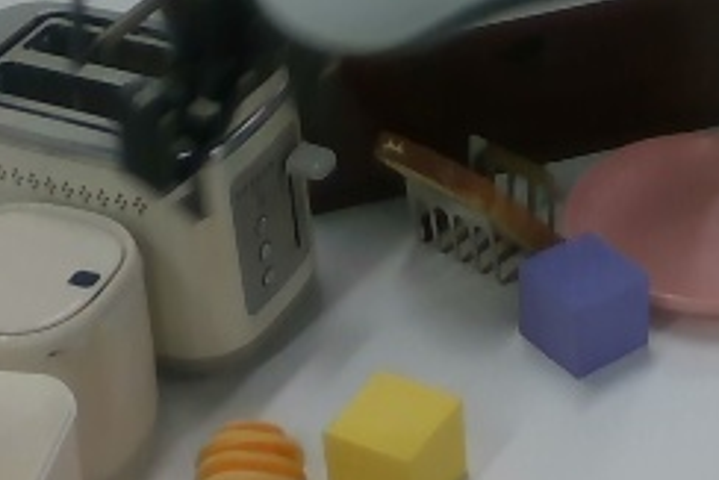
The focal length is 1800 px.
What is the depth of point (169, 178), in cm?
86.4
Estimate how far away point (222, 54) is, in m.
0.825
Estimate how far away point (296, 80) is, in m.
0.950
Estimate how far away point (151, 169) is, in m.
0.853
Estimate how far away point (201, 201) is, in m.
0.903
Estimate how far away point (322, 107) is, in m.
0.951
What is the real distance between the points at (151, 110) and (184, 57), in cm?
2.9
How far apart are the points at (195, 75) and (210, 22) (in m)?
0.042
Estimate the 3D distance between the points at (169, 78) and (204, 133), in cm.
3.8
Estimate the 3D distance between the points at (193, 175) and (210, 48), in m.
0.083
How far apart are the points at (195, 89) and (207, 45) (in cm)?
3.2
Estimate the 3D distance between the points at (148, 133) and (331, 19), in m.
0.218
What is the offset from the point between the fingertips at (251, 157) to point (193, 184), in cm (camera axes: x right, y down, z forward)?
-2.7, 1.1, -5.1
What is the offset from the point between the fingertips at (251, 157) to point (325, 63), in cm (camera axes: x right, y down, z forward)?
3.9, -4.9, -1.6
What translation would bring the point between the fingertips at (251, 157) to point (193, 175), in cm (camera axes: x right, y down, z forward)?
-2.6, 0.6, -6.4
